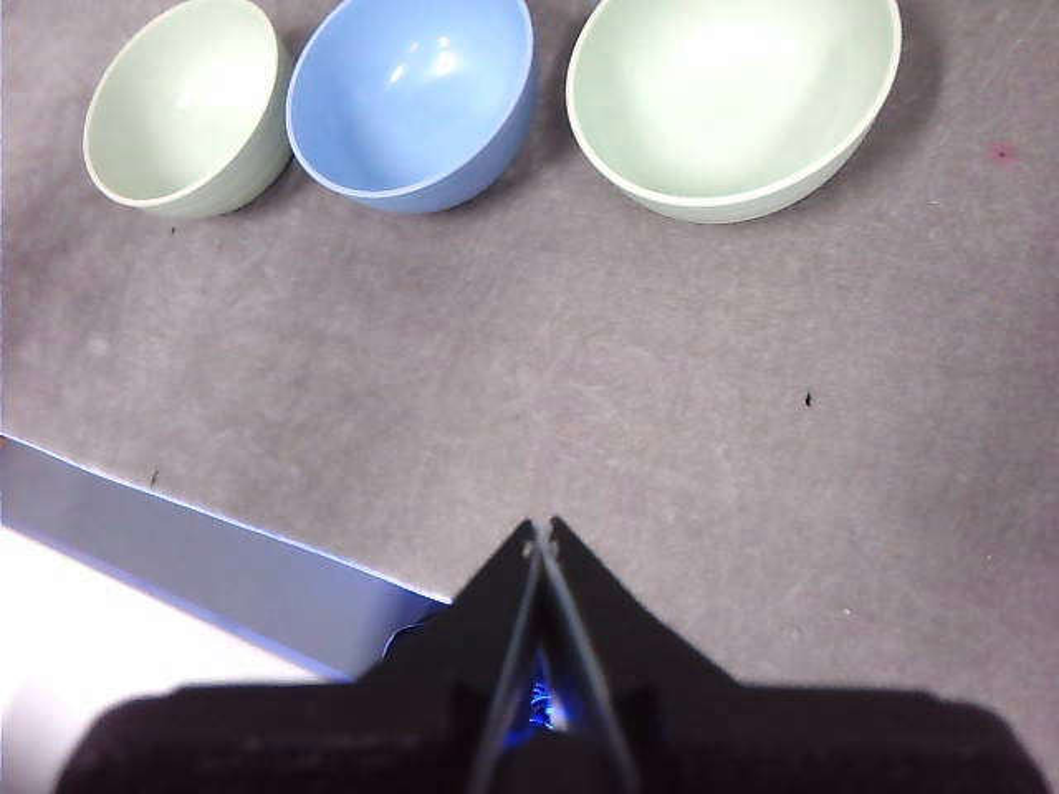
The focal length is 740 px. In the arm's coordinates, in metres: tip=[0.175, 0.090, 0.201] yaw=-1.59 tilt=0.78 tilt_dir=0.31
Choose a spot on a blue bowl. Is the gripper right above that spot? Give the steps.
Blue bowl: pixel (414, 91)
Going straight down, the gripper lands at: (681, 615)
Offset right in the image ≈ -0.135 m
Offset up in the image ≈ 0.290 m
Image right, in the arm's axes = (cos(yaw), sin(yaw)) = (cos(-1.59), sin(-1.59)) = (-0.019, -1.000)
Image up, in the arm's axes = (-sin(yaw), cos(yaw)) = (1.000, -0.019)
Move = offset right × image right + offset up × image up = -0.135 × (-0.019, -1.000) + 0.290 × (1.000, -0.019) = (0.293, 0.129) m
Target = tip + move = (0.175, 0.090) + (0.293, 0.129) = (0.468, 0.219) m
Distance to move = √(0.293² + 0.129²) = 0.320 m
Lined up (within 0.02 m)? 0.320 ≥ 0.02, so no
